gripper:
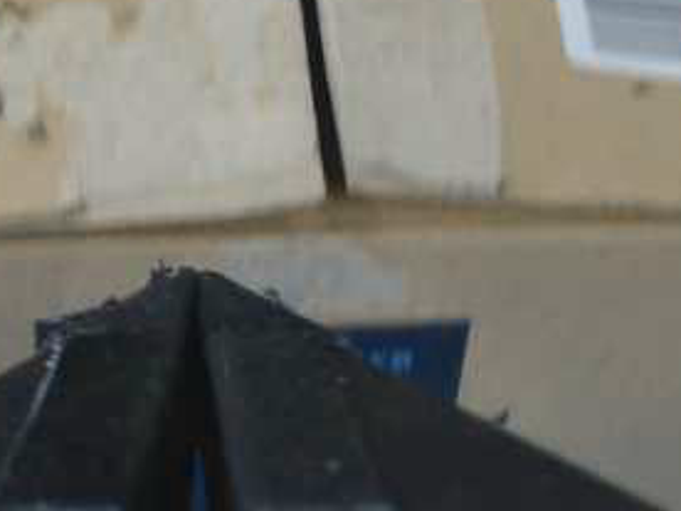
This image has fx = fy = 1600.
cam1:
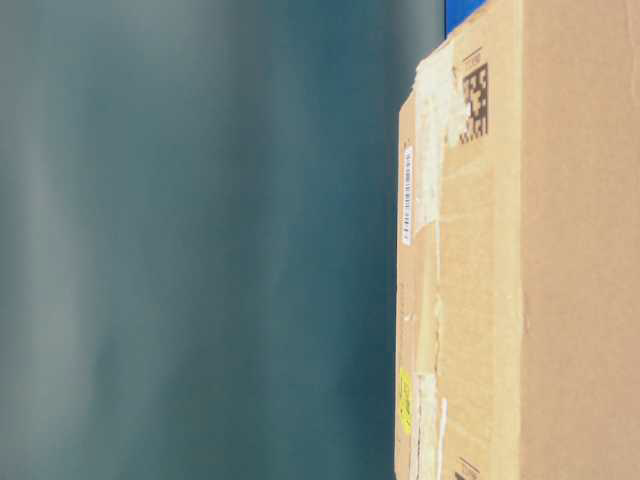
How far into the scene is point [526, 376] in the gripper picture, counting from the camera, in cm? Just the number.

29

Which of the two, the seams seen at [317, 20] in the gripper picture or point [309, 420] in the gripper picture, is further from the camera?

seams seen at [317, 20] in the gripper picture

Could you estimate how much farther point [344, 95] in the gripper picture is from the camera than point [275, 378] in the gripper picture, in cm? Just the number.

14

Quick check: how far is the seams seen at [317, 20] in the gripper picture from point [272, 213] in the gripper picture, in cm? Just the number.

5

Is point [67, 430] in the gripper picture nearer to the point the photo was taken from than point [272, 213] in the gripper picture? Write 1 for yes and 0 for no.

1

